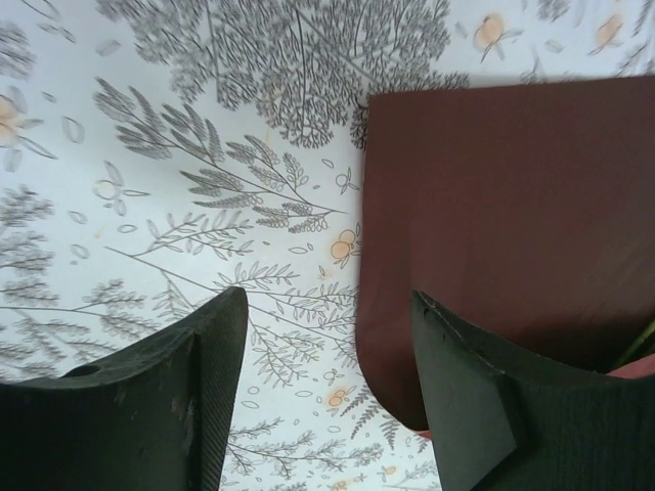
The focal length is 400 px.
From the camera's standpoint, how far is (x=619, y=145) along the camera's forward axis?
23.1 centimetres

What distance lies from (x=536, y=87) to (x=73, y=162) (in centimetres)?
21.0

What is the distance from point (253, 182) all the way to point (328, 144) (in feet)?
0.120

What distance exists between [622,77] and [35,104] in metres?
0.271

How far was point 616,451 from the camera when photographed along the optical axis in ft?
0.153

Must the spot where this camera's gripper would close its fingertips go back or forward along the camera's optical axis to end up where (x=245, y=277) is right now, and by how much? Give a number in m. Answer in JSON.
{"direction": "forward", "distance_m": 0.044}

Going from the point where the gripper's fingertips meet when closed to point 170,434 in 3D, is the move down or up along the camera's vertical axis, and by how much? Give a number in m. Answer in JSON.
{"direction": "down", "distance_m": 0.019}

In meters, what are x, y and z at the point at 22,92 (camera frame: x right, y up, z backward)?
(-0.102, 0.052, -0.134)

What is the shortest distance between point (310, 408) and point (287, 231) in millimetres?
126

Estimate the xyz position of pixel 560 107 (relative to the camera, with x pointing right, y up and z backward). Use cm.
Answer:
(12.3, 7.2, -20.6)

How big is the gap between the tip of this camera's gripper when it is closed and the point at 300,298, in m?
0.062

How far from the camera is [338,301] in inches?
8.58

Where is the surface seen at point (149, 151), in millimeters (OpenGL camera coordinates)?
(-67, 37, -155)

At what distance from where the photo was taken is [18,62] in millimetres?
130

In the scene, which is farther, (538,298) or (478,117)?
(538,298)

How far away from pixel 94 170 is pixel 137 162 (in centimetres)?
1.6

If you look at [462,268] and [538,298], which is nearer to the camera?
[462,268]

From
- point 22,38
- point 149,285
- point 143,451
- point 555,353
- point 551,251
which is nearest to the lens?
point 143,451

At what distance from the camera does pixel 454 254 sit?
229mm

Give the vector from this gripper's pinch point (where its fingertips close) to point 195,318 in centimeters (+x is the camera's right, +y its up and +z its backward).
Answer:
(-3.7, -0.1, 3.8)

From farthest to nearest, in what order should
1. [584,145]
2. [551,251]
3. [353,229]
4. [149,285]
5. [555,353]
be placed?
[555,353]
[551,251]
[584,145]
[353,229]
[149,285]

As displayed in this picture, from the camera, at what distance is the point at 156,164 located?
0.158 metres

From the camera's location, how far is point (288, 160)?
174 mm

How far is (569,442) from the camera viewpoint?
5.4 cm

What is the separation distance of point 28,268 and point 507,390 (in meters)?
0.178

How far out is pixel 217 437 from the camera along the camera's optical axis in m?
0.112

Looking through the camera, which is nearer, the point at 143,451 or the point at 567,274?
the point at 143,451
